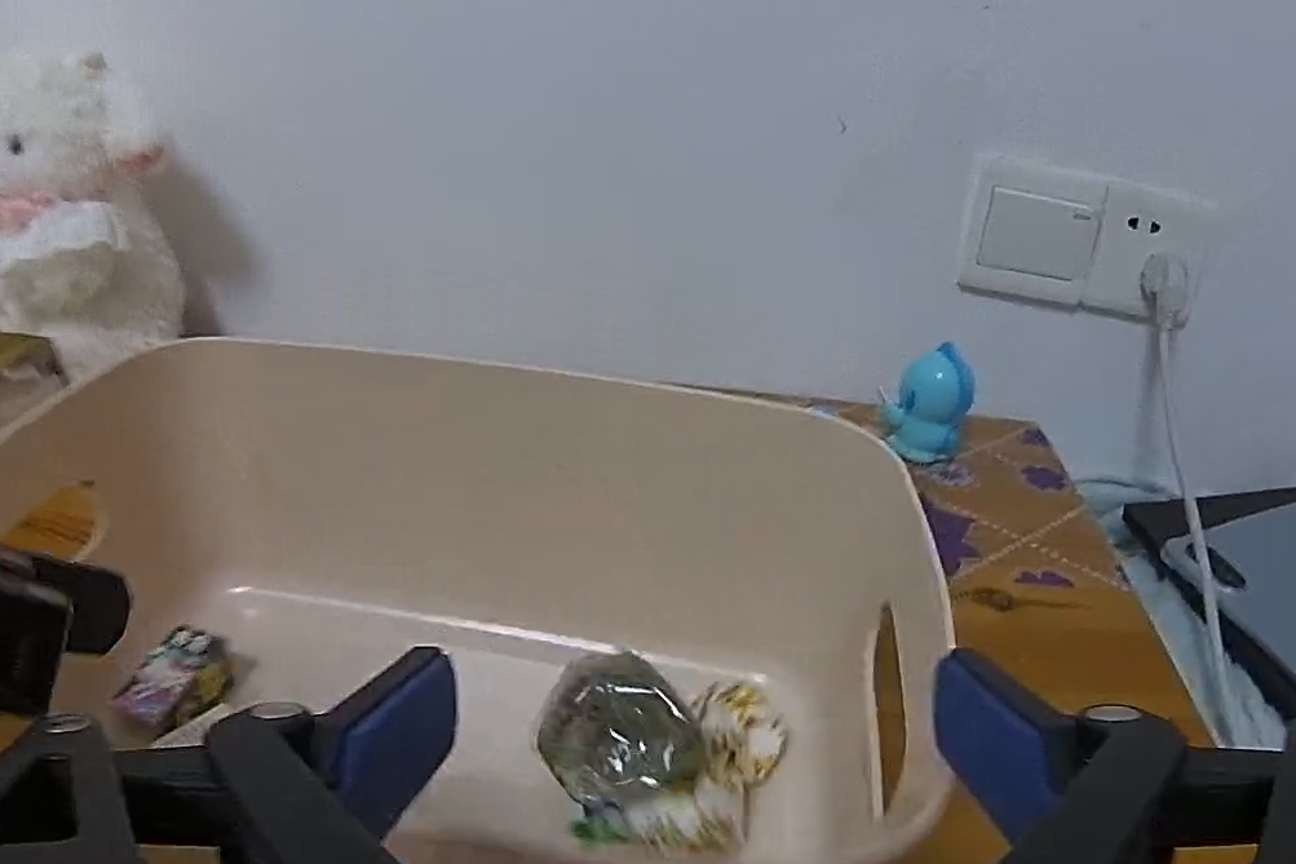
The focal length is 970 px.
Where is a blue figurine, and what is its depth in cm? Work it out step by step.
Location: (933, 401)
Edge pixels: (905, 369), (956, 447)
Span in pixels = sqrt((956 - 905)^2 + (447 - 369)^2) = 93 px
Actual span: about 5.7 cm
Distance = focal length * actual span / span in pixels = 970 * 5.7 / 93 = 59.5 cm
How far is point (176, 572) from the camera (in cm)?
36.3
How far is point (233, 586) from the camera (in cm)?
38.2
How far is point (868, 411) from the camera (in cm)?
64.1
